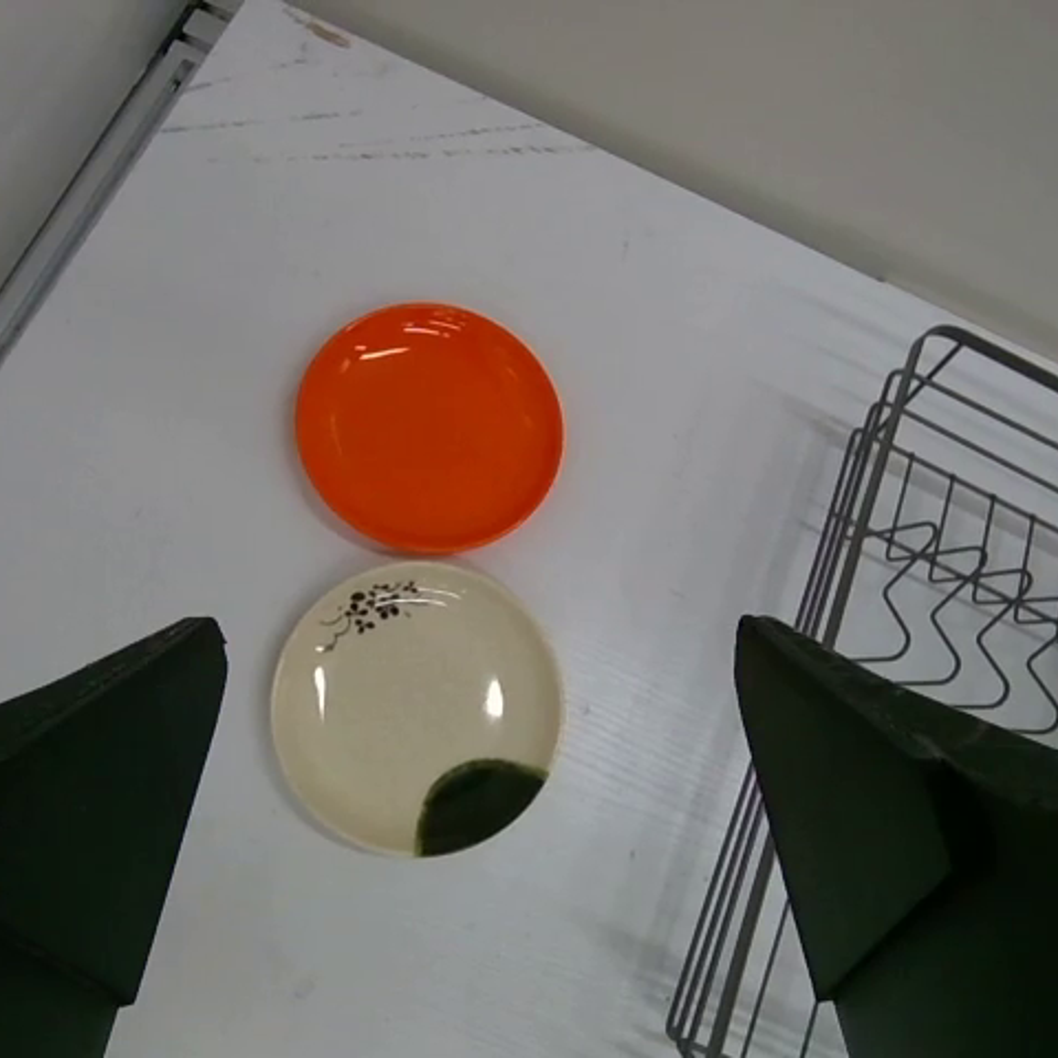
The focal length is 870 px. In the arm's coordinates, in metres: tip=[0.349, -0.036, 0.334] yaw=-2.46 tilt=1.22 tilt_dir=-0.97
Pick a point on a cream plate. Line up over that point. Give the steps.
Cream plate: at (419, 695)
Going straight down, the gripper lands at: (368, 762)
Error right in the image ≈ 0.026 m
Error up in the image ≈ 0.035 m
Image right, in the arm's axes = (cos(yaw), sin(yaw)) = (cos(-2.46), sin(-2.46)) = (-0.777, -0.630)
Image up, in the arm's axes = (-sin(yaw), cos(yaw)) = (0.630, -0.777)
Move = error right × image right + error up × image up = 0.026 × (-0.777, -0.630) + 0.035 × (0.630, -0.777) = (0.002, -0.044) m
New position = tip + move = (0.349, -0.036) + (0.002, -0.044) = (0.351, -0.080) m
Length of the move = √(0.002² + (-0.044)²) = 0.044 m
Lined up before the move (within 0.02 m)? 0.044 ≥ 0.02, so no
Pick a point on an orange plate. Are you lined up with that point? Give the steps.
Orange plate: at (428, 419)
Going straight down, the gripper lands at: (368, 762)
Error right in the image ≈ 0.026 m
Error up in the image ≈ 0.193 m
Image right, in the arm's axes = (cos(yaw), sin(yaw)) = (cos(-2.46), sin(-2.46)) = (-0.777, -0.630)
Image up, in the arm's axes = (-sin(yaw), cos(yaw)) = (0.630, -0.777)
Move = error right × image right + error up × image up = 0.026 × (-0.777, -0.630) + 0.193 × (0.630, -0.777) = (0.101, -0.166) m
New position = tip + move = (0.349, -0.036) + (0.101, -0.166) = (0.450, -0.202) m
Length of the move = √(0.101² + (-0.166)²) = 0.194 m
Lined up (within 0.02 m)? 0.194 ≥ 0.02, so no
